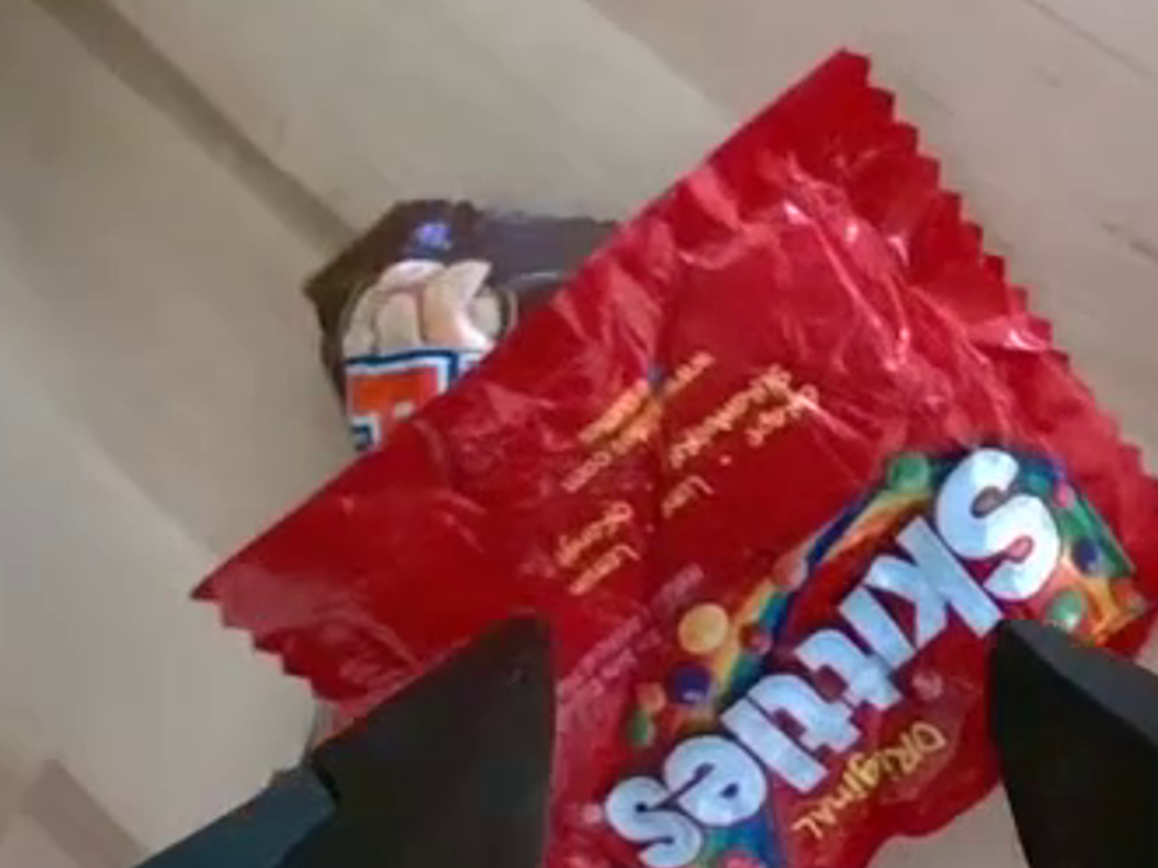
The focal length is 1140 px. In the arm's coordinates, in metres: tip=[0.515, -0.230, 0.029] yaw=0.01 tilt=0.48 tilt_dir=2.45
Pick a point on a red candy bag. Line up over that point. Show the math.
Red candy bag: at (778, 463)
Spot straight below the gripper: (828, 665)
Offset right in the image ≈ -0.005 m
Offset up in the image ≈ 0.021 m
Image right, in the arm's axes = (cos(yaw), sin(yaw)) = (cos(0.01), sin(0.01)) = (1.000, 0.010)
Image up, in the arm's axes = (-sin(yaw), cos(yaw)) = (-0.010, 1.000)
Move = offset right × image right + offset up × image up = -0.005 × (1.000, 0.010) + 0.021 × (-0.010, 1.000) = (-0.005, 0.021) m
Goal = tip + move = (0.515, -0.230) + (-0.005, 0.021) = (0.510, -0.209) m
Length of the move = √((-0.005)² + 0.021²) = 0.022 m
Lined up to begin with (within 0.02 m)? 0.022 ≥ 0.02, so no
